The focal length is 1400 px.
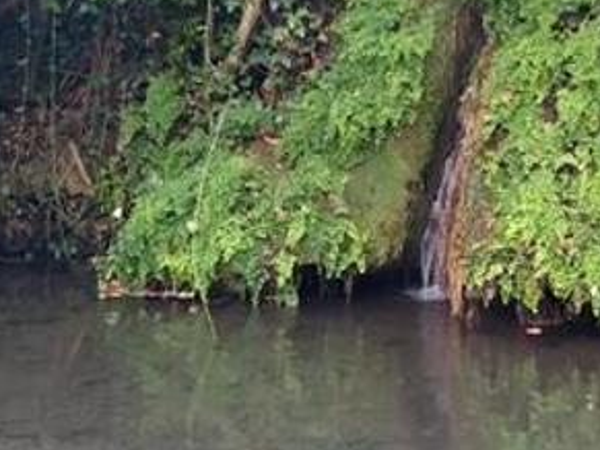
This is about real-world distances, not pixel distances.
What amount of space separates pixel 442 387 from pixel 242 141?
2.59 meters

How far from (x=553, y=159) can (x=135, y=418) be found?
2.39m

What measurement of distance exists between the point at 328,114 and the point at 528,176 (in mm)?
1375

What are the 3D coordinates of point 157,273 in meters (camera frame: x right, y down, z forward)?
(-0.79, 0.27, 7.94)

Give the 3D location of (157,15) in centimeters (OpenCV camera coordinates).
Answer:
(-89, -132, 888)

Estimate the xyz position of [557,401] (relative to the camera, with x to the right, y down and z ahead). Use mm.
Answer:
(1093, 747, 5909)

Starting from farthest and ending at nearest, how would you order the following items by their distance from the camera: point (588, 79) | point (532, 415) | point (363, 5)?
1. point (363, 5)
2. point (588, 79)
3. point (532, 415)

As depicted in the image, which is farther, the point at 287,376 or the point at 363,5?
the point at 363,5

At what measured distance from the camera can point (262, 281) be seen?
7.59m

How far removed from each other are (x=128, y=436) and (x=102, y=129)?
387 centimetres

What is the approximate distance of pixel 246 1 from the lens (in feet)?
28.3

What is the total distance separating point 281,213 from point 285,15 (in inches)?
64.6

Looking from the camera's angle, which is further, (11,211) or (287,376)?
(11,211)

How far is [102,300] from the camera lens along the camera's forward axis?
801 cm

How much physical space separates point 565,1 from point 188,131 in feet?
8.60

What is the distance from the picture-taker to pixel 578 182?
6645 millimetres

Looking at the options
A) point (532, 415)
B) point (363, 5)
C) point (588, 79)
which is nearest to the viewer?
point (532, 415)

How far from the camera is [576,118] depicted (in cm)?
676

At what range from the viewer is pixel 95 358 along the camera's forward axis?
267 inches

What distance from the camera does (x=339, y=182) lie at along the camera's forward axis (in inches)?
297

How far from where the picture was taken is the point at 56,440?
18.2 feet

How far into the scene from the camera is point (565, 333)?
22.6 ft

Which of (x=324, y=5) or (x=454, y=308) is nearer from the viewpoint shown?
(x=454, y=308)
